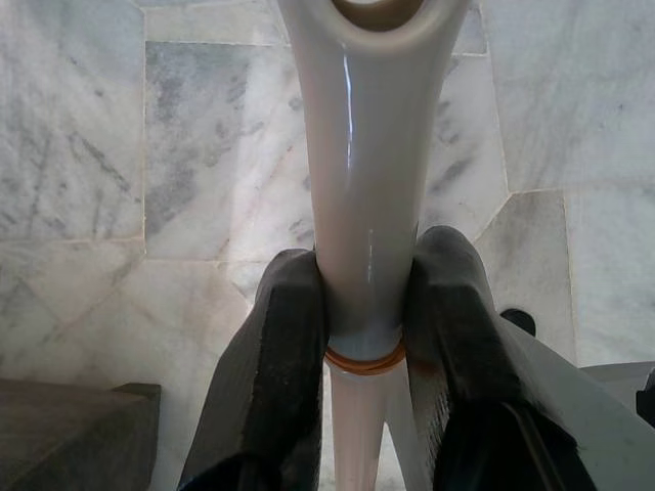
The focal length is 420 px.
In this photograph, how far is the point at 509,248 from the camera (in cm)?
64.0

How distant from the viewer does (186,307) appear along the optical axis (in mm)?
653

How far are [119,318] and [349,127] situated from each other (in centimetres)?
68.9

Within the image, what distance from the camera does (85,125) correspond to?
0.628 metres

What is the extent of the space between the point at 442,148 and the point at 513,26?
21.6cm

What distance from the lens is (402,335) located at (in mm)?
94

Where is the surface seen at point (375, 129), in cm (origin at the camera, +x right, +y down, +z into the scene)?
(0.7, -1.7, 6.3)

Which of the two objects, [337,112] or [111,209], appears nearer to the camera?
[337,112]

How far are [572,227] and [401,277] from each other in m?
0.669

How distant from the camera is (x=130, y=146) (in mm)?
632

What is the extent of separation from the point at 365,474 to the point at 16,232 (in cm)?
70.3

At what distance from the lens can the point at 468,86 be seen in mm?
628

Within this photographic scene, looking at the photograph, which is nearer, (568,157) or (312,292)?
(312,292)

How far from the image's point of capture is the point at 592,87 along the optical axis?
642 mm

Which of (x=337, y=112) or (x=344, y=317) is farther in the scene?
(x=344, y=317)

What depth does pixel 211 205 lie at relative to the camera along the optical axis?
64.0 centimetres

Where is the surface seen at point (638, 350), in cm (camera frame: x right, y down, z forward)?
(49.0, 16.9, 66.4)
